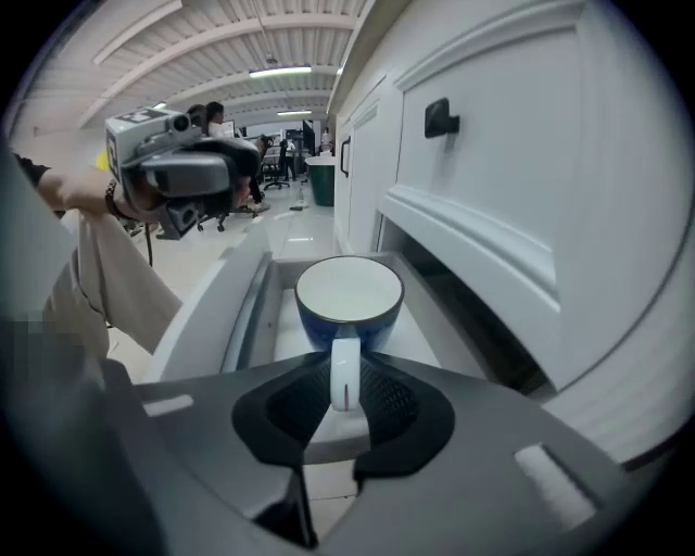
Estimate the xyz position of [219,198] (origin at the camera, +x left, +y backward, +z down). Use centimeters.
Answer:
(13.4, -13.6, -8.0)

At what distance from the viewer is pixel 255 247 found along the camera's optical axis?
0.660 ft

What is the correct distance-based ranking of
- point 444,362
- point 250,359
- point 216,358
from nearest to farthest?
1. point 216,358
2. point 250,359
3. point 444,362

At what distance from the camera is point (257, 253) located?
208mm

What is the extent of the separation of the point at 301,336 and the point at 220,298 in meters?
0.100

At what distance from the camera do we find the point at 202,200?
0.134 meters

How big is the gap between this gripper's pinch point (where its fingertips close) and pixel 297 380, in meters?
0.043

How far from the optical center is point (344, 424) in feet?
0.368

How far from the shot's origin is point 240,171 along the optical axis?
0.115 m

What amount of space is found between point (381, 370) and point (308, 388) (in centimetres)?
3.9

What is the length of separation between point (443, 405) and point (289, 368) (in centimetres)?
7.3

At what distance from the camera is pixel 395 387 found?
0.218 feet

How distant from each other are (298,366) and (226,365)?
0.262 ft

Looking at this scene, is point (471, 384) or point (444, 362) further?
point (444, 362)

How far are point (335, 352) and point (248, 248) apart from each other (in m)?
0.161

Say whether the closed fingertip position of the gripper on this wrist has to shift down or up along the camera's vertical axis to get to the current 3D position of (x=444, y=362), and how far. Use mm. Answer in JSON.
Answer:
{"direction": "down", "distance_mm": 41}

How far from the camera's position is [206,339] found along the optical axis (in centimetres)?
9.5

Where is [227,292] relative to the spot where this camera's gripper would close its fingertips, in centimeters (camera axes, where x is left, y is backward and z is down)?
(10.5, -2.5, -3.7)

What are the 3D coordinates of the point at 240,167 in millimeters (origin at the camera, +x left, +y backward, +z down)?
(94, -112, -93)

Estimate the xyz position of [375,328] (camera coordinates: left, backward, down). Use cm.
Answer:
(-1.7, -10.3, 3.5)

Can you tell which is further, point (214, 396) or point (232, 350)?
point (232, 350)

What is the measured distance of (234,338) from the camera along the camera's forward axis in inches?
4.92

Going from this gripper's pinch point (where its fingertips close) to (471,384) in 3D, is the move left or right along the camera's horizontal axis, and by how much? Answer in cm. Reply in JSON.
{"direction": "right", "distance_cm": 6.3}

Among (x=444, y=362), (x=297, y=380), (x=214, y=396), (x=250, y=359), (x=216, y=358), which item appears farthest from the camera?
(x=444, y=362)

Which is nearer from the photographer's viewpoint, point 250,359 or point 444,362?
point 250,359

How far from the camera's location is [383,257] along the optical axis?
0.244 metres

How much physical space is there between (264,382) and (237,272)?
131mm
